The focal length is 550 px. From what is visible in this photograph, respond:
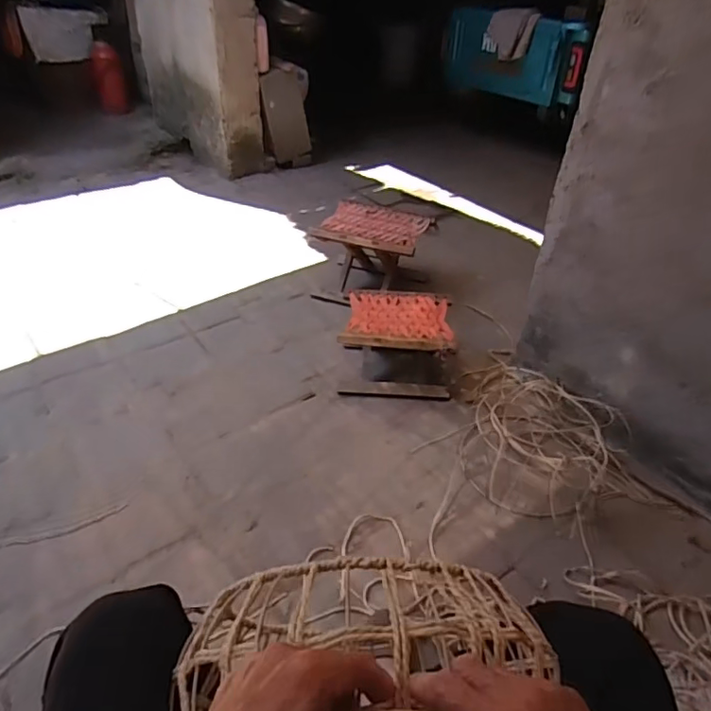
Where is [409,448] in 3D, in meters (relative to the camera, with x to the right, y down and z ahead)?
(0.127, 0.217, 1.286)

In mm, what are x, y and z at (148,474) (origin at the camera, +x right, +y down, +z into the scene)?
(-448, 257, 1197)

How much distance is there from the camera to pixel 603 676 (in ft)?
1.614

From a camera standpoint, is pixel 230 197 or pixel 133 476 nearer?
pixel 133 476

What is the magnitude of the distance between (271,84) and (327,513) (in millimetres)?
2150

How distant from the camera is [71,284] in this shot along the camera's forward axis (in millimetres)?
1859

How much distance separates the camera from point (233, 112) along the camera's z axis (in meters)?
2.513

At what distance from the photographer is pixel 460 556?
1.090 m

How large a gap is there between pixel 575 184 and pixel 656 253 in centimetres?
22.0

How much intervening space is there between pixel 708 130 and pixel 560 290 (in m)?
0.458

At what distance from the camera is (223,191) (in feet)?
8.368

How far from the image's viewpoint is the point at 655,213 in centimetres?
106.2

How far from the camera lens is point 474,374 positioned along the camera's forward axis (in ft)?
5.087

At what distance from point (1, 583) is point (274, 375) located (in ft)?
2.444

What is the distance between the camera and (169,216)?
2316 millimetres

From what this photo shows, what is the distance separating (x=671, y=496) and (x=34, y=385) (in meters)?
1.592

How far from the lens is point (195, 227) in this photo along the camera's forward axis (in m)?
2.228

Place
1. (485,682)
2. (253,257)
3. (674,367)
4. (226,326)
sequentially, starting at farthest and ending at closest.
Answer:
(253,257), (226,326), (674,367), (485,682)

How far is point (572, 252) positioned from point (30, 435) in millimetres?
1317

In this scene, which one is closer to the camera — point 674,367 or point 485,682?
point 485,682

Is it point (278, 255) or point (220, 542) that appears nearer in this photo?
point (220, 542)

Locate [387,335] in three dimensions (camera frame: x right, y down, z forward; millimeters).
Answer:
(77, -50, 1347)

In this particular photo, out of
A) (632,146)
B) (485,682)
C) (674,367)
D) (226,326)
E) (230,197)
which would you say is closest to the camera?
(485,682)
